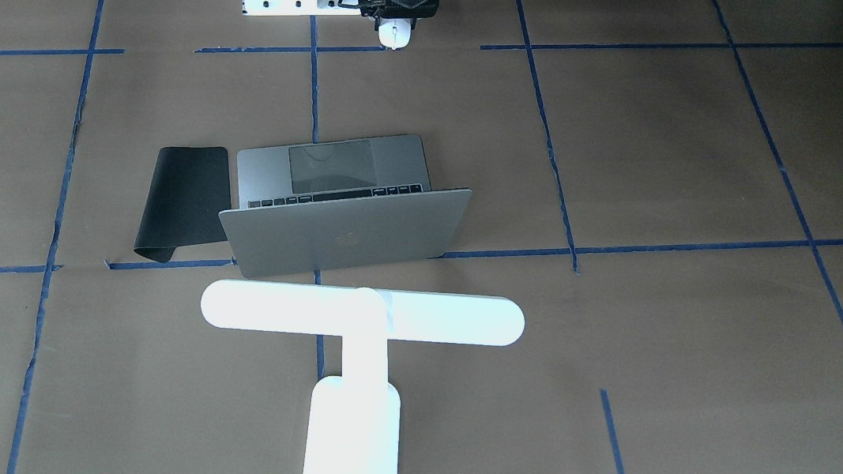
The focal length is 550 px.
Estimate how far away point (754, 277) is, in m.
0.852
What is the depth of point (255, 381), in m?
0.758
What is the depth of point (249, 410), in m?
0.747
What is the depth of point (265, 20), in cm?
101.7
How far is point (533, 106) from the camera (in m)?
0.970
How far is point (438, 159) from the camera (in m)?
0.918
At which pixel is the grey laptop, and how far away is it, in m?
(336, 207), 0.652 m
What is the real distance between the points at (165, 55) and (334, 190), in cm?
40.1
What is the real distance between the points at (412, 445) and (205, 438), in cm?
27.7
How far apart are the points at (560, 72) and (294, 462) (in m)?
0.795
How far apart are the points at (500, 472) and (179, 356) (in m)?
0.466
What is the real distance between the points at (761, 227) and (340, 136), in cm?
70.2
